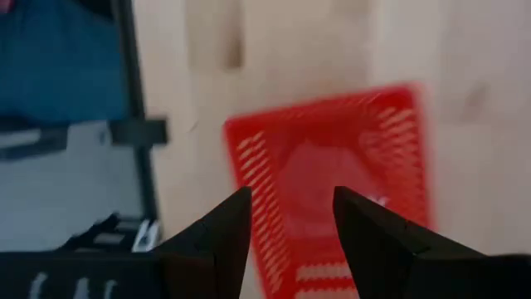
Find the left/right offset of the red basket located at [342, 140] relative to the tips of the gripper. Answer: Right 49 millimeters.
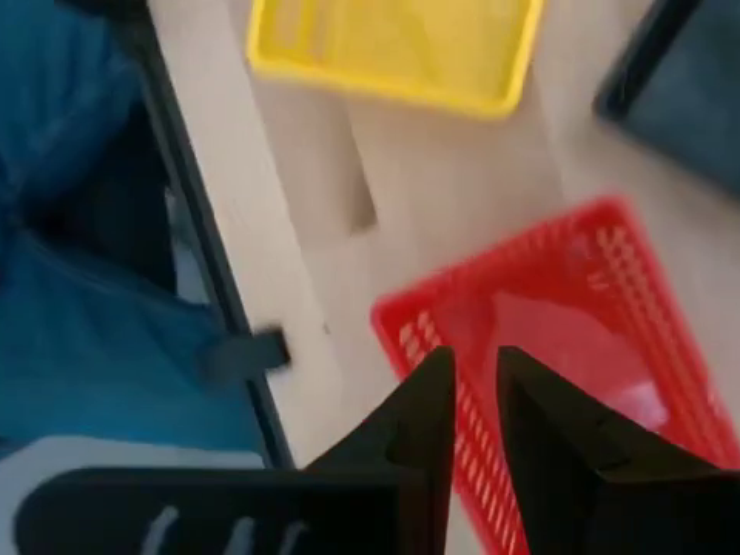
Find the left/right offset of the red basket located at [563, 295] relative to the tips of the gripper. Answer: Right 58 millimeters.
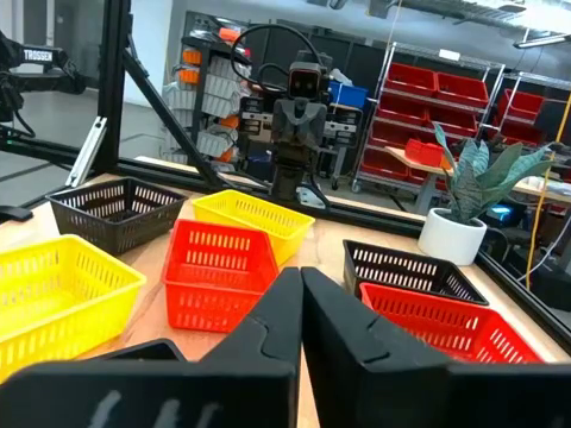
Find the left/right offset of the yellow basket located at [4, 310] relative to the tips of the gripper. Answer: Left 228 millimeters.
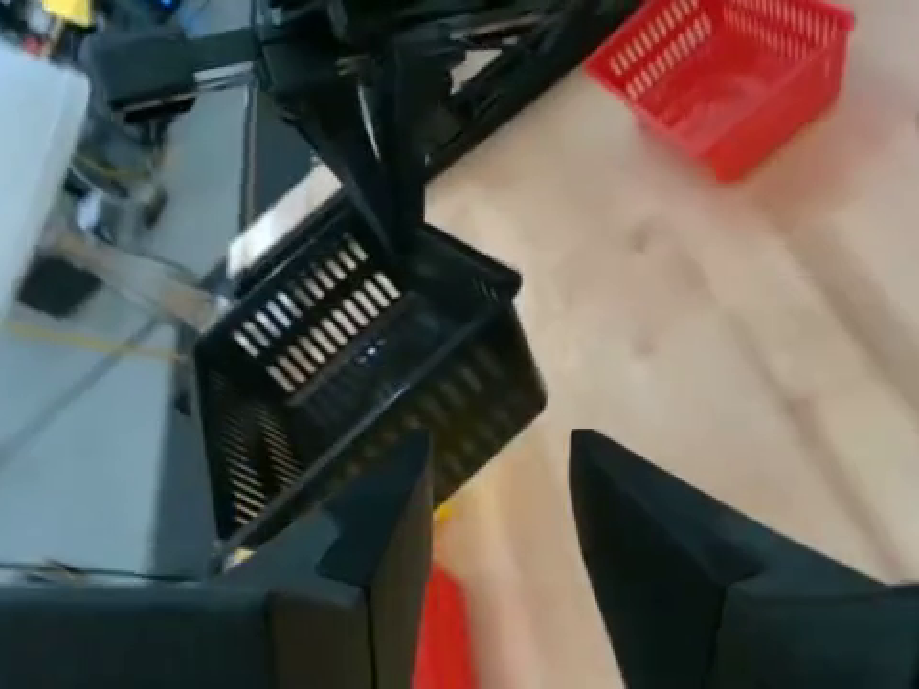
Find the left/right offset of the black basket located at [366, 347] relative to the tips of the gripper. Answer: Left 48 millimeters.
